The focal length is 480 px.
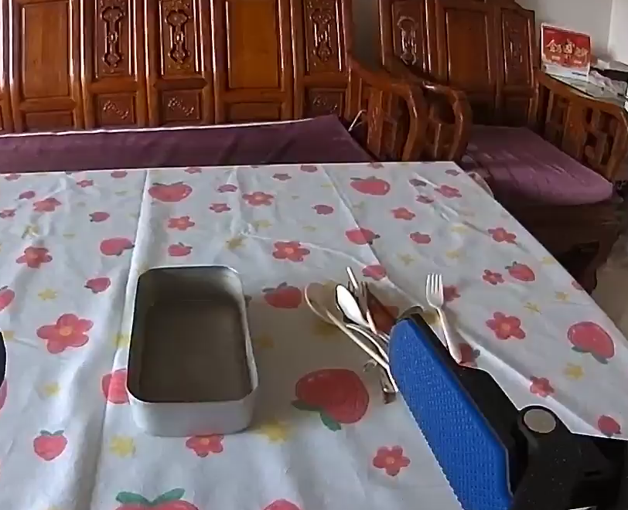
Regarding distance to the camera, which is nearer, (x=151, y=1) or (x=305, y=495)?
(x=305, y=495)

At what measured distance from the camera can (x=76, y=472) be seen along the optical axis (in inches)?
14.26

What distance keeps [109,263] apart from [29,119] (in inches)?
42.47

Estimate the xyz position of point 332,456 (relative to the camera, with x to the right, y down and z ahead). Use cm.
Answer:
(2.6, 19.1, 42.7)

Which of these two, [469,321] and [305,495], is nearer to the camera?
[305,495]

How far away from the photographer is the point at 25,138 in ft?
4.221

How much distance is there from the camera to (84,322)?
526 millimetres

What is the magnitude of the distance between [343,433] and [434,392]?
0.376 meters

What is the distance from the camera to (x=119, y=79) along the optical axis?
1378 mm

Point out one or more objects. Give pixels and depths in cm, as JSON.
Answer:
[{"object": "strawberry-print tablecloth", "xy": [199, 498], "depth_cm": 37.0}, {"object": "white plastic fork", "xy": [438, 303], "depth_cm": 63.4}, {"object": "empty grey metal tin", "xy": [192, 349], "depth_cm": 51.9}]

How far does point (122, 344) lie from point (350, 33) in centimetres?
135.2

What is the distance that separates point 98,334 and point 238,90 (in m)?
1.157

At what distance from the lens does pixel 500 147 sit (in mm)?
1445

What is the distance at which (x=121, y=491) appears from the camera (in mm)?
358

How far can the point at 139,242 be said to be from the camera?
0.686m

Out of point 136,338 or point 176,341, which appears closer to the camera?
point 136,338

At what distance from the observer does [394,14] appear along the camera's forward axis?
59.46 inches

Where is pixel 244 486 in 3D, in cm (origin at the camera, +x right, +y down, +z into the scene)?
(-5.0, 20.8, 38.8)
